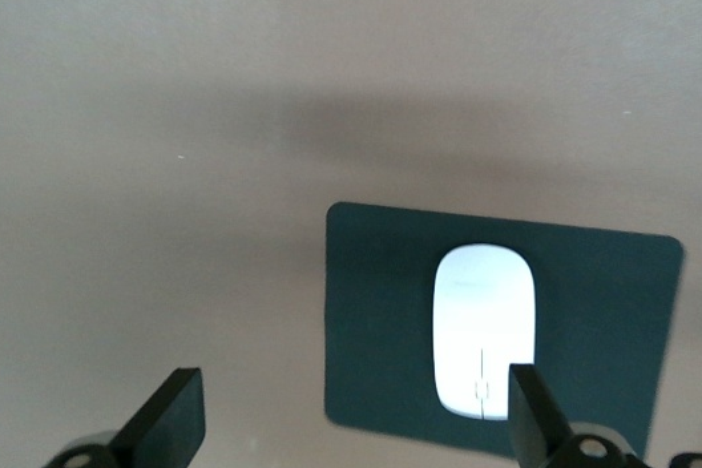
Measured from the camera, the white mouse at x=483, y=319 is 29.4 centimetres away.
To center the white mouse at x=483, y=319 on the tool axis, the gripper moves 6.3 centimetres right and 2.9 centimetres down.
